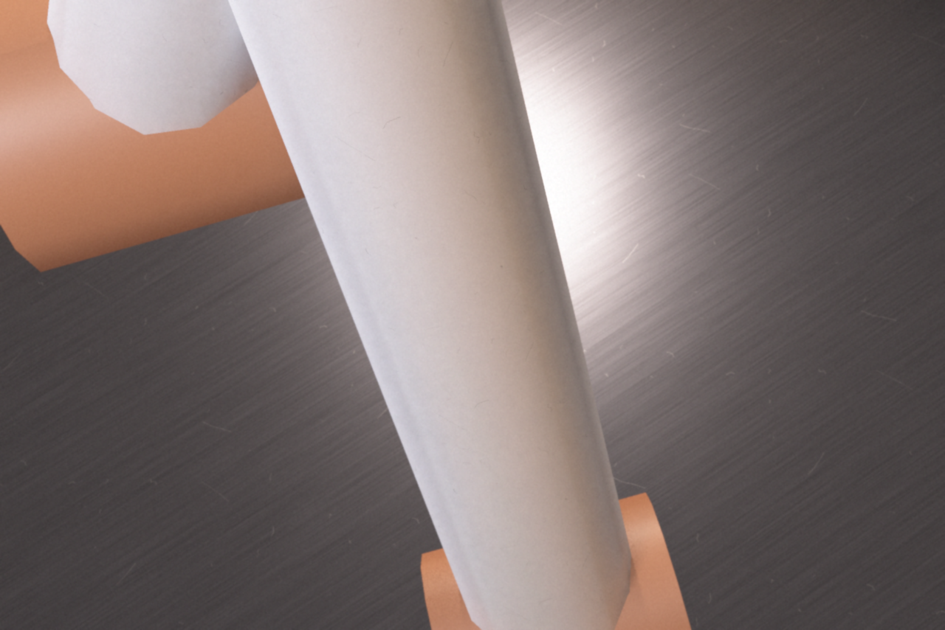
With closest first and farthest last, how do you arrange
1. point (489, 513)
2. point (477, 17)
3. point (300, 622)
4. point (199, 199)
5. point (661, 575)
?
point (477, 17) → point (199, 199) → point (489, 513) → point (661, 575) → point (300, 622)

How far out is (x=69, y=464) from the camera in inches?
40.06

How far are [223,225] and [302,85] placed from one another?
0.685 metres

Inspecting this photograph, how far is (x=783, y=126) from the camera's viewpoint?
1063 millimetres

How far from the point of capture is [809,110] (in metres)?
1.067

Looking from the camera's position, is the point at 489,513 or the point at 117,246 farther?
the point at 489,513

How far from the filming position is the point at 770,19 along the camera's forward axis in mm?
1115

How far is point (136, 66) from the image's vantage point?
46.0 centimetres

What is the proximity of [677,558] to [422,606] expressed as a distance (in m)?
0.157

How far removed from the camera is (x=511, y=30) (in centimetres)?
115.2

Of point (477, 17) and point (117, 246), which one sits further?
point (117, 246)

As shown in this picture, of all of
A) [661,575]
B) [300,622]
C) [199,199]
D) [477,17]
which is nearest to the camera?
[477,17]

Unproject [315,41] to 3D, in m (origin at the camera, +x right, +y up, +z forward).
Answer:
(-0.043, 0.074, 0.413)

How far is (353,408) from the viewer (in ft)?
3.292

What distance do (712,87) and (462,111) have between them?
68.2 centimetres

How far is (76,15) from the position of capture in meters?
0.458

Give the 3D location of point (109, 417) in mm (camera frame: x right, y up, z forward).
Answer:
(-246, -70, 1031)

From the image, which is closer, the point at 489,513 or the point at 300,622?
the point at 489,513

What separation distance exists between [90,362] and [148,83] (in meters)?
0.624

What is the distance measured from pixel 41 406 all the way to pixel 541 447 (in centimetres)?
58.9

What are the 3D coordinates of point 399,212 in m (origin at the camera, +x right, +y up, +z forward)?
(-0.022, 0.031, 0.459)

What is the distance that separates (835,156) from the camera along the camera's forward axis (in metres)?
1.043

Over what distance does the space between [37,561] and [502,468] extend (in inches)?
20.91
